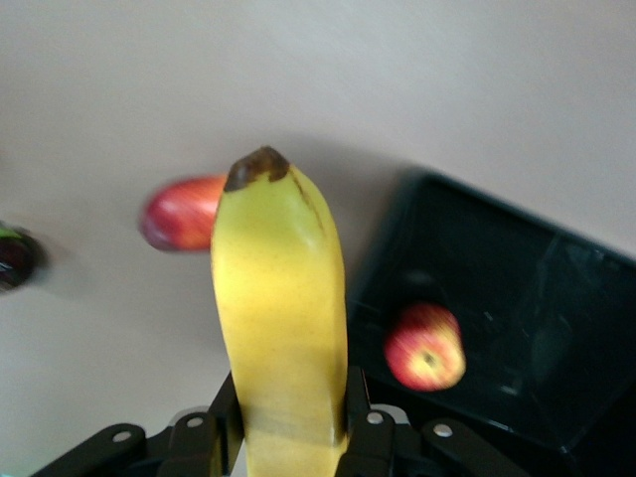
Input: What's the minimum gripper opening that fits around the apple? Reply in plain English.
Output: My estimate is 0.065 m.
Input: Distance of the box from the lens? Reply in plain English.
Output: I'd say 0.346 m.
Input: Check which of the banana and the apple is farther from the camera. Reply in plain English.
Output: I think the apple.
